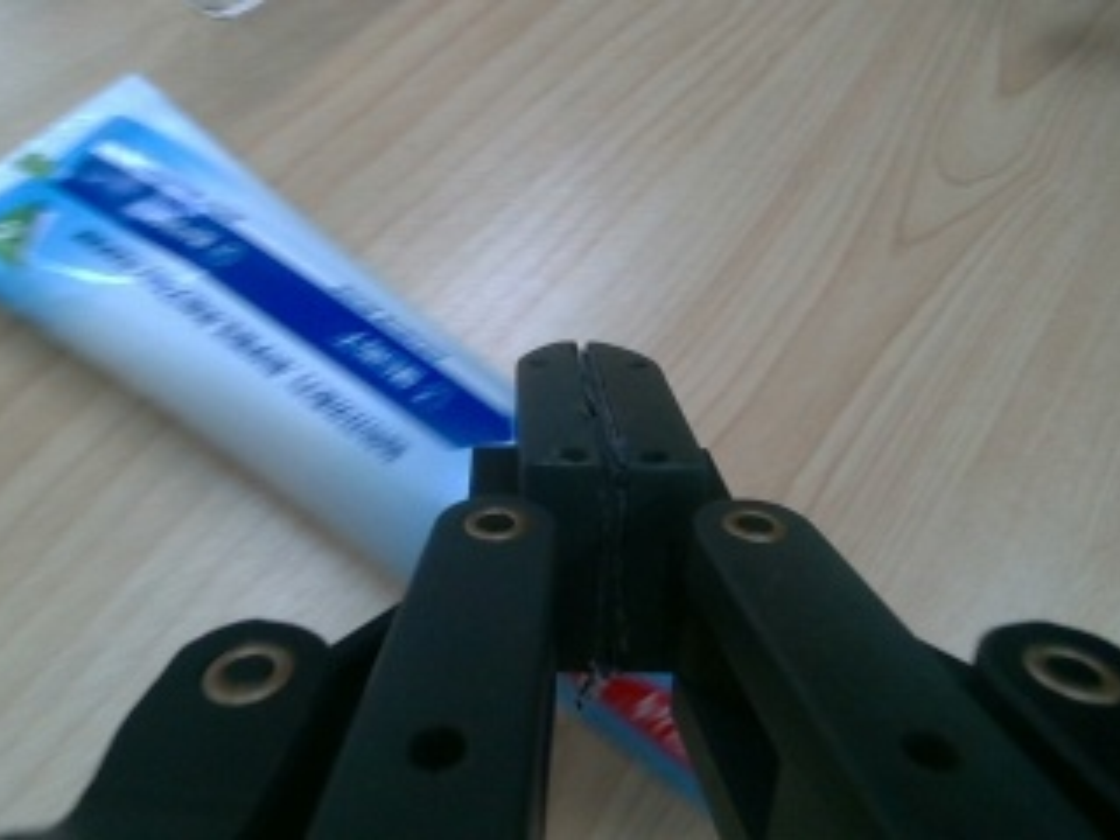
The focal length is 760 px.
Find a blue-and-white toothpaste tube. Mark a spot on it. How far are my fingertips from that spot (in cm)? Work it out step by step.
Where the fingertips would meet: pixel (565, 387), depth ~ 10.8 cm
Blue-and-white toothpaste tube: pixel (229, 351), depth ~ 12.4 cm
Forward = object depth - fingertip depth = 12.4 - 10.8 = 1.6 cm
Right of the fingertips ~ -5.4 cm
Down from the fingertips ~ -0.7 cm
Total distance = sqrt(forward**2 + right**2 + down**2) = sqrt(1.6**2 + (-5.4)**2 + (-0.7)**2) = 5.7 cm
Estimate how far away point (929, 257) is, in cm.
18.7
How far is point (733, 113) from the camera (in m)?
0.197
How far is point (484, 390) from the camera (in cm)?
12.4
